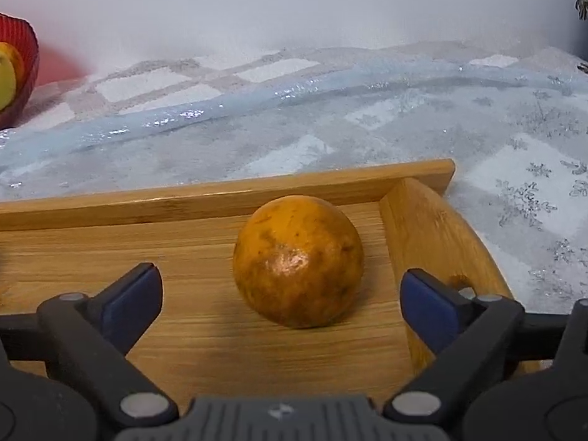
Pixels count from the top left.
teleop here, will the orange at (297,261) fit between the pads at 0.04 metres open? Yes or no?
No.
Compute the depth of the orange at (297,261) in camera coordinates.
0.167 metres.
